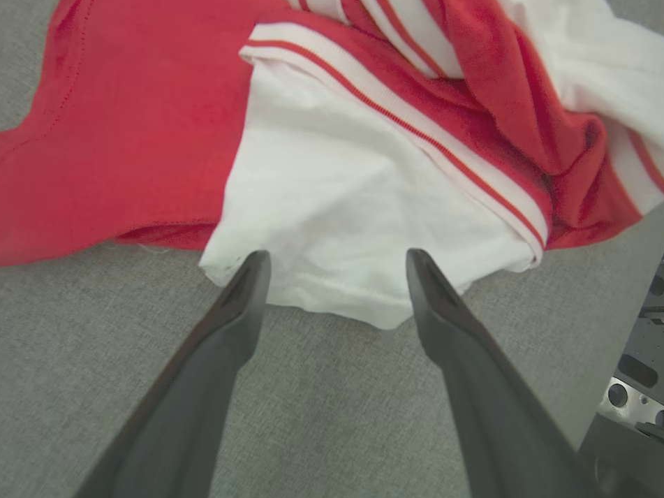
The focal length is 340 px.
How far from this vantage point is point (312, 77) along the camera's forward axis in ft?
0.403

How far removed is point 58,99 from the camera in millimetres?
140

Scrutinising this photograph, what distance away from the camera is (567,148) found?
0.439ft

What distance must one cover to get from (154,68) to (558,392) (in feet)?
0.827

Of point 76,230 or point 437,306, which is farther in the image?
point 76,230

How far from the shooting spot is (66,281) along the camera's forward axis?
0.141 meters

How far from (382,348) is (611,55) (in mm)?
151

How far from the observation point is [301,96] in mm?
121

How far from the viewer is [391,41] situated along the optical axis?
129 millimetres

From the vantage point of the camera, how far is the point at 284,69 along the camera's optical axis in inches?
4.81

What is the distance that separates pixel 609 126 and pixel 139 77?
19.7cm

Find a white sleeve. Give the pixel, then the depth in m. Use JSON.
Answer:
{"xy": [333, 206], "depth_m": 0.128}

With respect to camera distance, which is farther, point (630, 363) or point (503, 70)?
point (630, 363)

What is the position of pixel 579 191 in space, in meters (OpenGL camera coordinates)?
(0.107, 0.025, -0.145)

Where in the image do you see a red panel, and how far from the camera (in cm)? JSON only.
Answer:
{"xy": [123, 123], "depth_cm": 13.8}

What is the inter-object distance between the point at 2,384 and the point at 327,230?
0.150 metres

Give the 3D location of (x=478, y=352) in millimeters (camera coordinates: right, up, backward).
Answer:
(31, -22, -73)

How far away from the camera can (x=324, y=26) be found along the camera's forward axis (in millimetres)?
126

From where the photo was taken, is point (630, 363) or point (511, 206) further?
point (630, 363)
